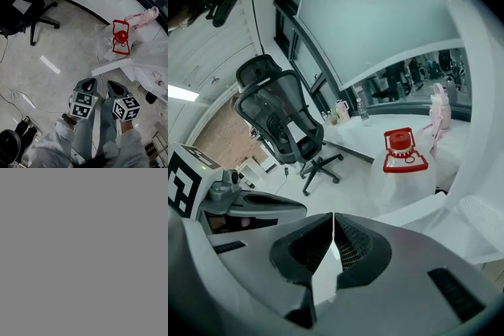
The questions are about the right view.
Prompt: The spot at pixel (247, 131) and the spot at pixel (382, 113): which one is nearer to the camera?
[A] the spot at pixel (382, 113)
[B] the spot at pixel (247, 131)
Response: A

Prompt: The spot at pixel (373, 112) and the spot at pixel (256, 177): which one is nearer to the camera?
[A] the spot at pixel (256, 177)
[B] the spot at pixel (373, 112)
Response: B

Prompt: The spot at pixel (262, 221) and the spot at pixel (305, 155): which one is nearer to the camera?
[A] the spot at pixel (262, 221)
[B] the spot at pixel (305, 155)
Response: A

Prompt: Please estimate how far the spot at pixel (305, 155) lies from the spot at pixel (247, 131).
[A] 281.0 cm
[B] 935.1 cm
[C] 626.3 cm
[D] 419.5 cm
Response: A

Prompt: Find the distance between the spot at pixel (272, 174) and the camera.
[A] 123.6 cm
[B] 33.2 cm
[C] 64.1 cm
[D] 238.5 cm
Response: D

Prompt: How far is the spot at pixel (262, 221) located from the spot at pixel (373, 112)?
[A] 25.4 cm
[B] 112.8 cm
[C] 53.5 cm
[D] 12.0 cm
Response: B

